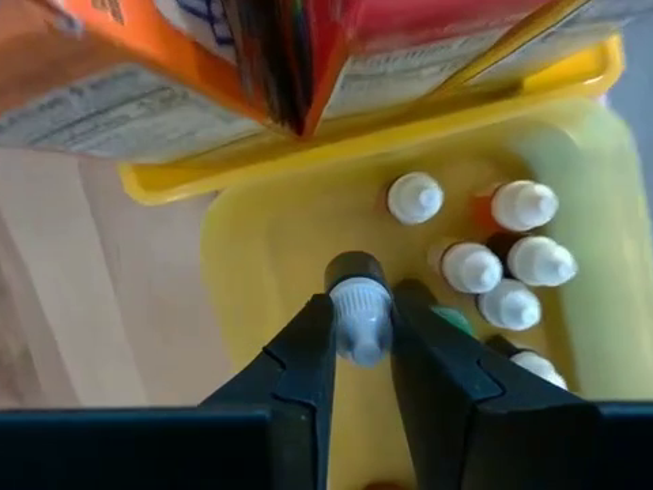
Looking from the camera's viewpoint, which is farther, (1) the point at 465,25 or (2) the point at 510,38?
(2) the point at 510,38

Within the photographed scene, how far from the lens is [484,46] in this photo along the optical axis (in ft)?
0.311

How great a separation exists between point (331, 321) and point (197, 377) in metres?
0.131

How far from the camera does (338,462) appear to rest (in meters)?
0.201

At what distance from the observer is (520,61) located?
117 millimetres

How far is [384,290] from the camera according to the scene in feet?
0.351

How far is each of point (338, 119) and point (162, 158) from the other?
2.06 inches

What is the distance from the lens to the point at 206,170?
0.138 metres

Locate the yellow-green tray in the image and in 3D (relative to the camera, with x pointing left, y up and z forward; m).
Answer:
(250,259), at (0.033, -0.006, 0.191)

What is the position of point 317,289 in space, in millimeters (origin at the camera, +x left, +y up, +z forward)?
(4, -19, 193)

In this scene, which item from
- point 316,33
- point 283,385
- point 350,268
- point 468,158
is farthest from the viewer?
point 468,158

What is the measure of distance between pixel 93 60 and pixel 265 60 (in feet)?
0.227

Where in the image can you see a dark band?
(354, 264)

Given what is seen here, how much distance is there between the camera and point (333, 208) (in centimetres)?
18.9

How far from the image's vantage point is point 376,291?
0.104 metres

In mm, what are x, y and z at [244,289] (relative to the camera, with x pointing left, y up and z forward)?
(36, -19, 193)

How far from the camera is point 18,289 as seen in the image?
0.192 meters

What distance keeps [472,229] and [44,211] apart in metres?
0.184

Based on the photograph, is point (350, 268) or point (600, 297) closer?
point (350, 268)
